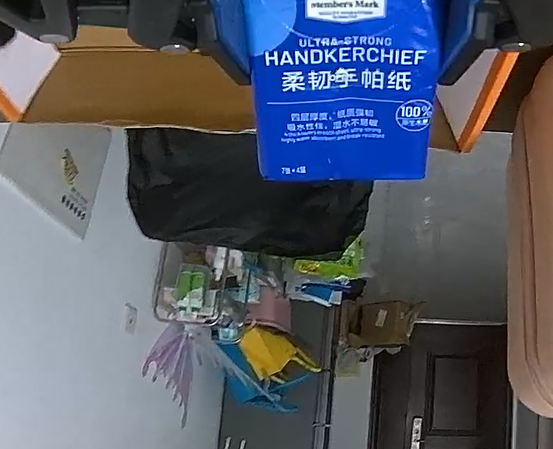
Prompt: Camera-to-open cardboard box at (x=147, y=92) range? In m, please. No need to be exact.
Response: 0.4 metres

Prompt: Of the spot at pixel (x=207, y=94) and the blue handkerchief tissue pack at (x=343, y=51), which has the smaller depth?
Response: the blue handkerchief tissue pack at (x=343, y=51)

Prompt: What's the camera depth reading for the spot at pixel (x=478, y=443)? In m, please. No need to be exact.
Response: 4.0 metres

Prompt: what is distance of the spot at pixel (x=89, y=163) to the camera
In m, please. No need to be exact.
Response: 1.4 metres

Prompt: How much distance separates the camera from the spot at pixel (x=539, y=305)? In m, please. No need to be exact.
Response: 0.3 metres

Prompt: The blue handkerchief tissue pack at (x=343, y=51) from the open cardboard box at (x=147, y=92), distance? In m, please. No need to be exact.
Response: 0.3 metres

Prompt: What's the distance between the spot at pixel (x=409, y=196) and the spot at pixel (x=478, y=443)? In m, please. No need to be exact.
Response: 2.7 metres

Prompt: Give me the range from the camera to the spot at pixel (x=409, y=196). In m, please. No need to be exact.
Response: 2.4 metres

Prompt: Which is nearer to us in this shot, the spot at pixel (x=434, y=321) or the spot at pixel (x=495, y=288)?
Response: the spot at pixel (x=495, y=288)

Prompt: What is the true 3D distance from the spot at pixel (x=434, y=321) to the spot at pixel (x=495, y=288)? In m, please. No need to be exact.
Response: 1.0 metres

